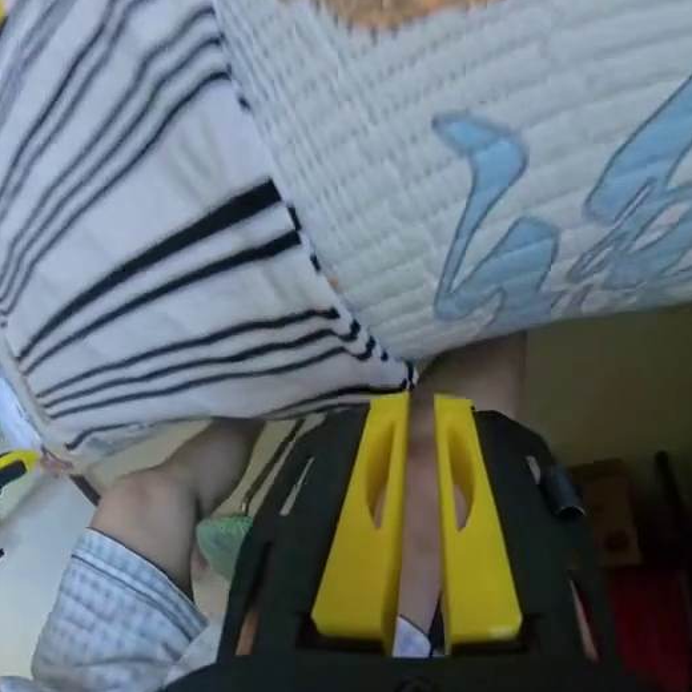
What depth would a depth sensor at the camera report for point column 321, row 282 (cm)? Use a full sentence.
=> Point column 321, row 282 sits 16.2 centimetres from the camera.
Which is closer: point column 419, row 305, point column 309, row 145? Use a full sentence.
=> Of the two, point column 419, row 305 and point column 309, row 145, the one nearest the camera is point column 309, row 145.
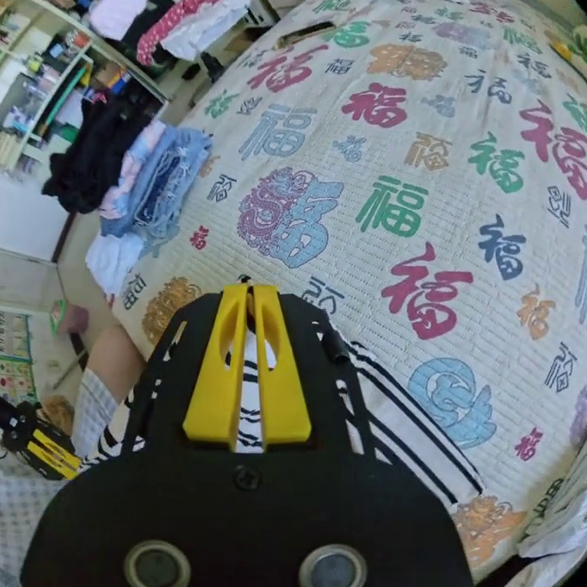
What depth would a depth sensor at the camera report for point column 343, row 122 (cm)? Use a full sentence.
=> Point column 343, row 122 sits 37.2 centimetres from the camera.
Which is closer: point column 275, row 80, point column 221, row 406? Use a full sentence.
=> Of the two, point column 275, row 80 and point column 221, row 406, the one nearest the camera is point column 221, row 406.
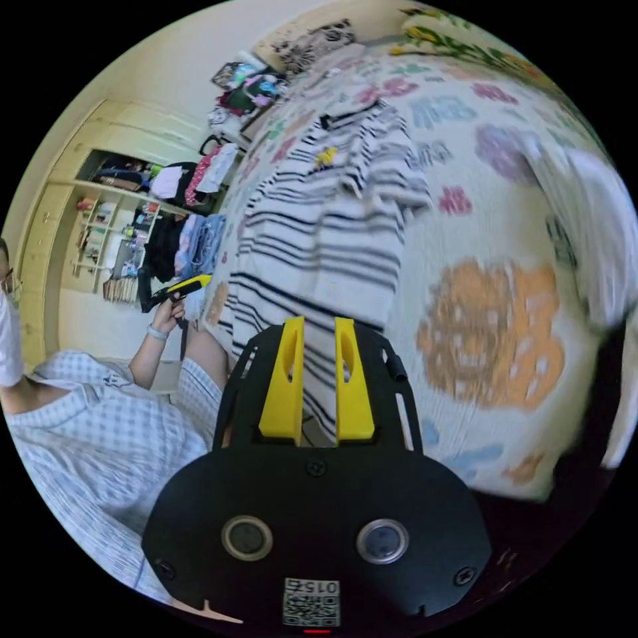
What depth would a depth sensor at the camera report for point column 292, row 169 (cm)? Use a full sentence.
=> Point column 292, row 169 sits 39.5 centimetres from the camera.
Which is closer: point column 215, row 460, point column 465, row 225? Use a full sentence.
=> Of the two, point column 215, row 460 and point column 465, row 225, the one nearest the camera is point column 215, row 460.
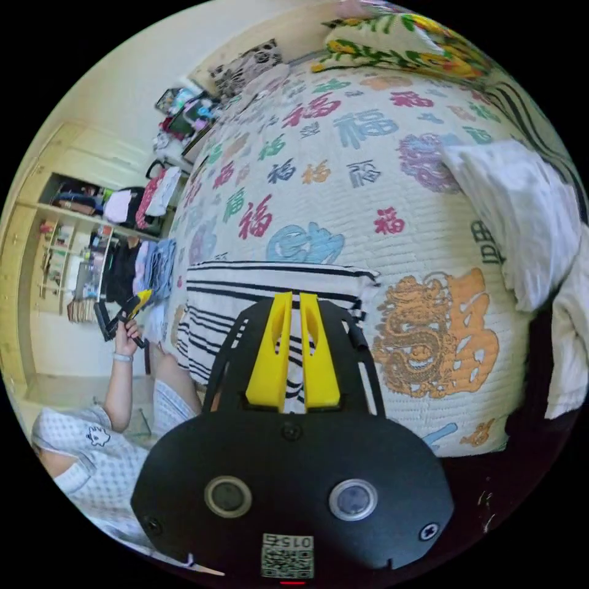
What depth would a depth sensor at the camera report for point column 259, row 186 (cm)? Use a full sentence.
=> Point column 259, row 186 sits 36.7 centimetres from the camera.
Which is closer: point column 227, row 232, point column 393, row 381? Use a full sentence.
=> Of the two, point column 227, row 232 and point column 393, row 381, the one nearest the camera is point column 393, row 381.
